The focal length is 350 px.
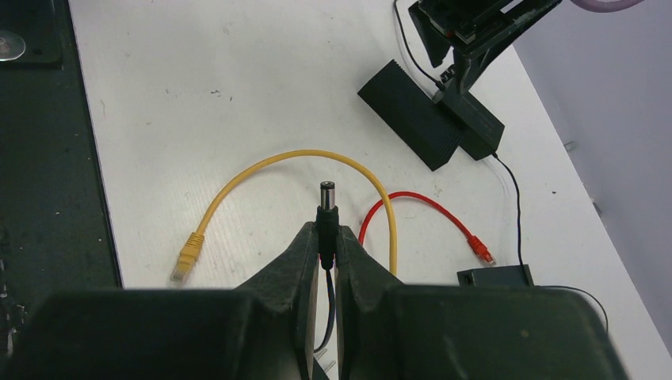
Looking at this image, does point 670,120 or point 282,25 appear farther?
point 670,120

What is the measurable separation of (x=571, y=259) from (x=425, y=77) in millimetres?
352

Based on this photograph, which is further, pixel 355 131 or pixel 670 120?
pixel 670 120

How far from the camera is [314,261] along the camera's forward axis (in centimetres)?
11.2

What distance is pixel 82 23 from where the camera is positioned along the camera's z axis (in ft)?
1.014

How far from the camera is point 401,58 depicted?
495 mm

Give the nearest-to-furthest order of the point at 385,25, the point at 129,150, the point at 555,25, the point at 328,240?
the point at 328,240
the point at 129,150
the point at 385,25
the point at 555,25

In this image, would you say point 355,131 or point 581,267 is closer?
point 355,131

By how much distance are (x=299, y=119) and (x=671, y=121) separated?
1.899ft

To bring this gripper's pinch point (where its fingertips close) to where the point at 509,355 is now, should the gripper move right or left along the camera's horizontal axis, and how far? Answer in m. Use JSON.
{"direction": "right", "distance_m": 0.018}

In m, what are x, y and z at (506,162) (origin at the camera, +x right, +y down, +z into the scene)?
(0.265, -0.041, 0.523)

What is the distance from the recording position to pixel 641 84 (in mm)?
547

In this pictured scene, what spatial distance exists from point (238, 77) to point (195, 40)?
0.185 ft

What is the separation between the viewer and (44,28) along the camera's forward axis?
0.951ft

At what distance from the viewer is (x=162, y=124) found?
1.017 feet

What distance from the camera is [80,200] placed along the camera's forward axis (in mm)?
261

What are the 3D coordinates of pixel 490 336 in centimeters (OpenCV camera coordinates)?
(1.4, 1.3, 3.1)

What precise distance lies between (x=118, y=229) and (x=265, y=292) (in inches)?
9.61

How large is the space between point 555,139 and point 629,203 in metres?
0.163

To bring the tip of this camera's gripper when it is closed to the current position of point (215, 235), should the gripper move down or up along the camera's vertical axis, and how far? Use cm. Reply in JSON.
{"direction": "down", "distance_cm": 2.2}

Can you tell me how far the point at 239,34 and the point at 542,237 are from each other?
491mm

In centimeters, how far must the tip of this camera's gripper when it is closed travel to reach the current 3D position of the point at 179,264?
16.9

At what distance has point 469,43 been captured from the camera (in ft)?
1.005

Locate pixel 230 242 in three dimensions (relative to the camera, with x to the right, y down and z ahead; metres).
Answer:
(-0.090, 0.047, 0.301)

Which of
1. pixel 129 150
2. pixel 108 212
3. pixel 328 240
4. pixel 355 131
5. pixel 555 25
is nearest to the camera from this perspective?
pixel 328 240

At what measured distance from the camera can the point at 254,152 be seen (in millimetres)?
341

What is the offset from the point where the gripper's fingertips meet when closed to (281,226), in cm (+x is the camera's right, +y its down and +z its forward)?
(-4.6, 1.6, 17.8)
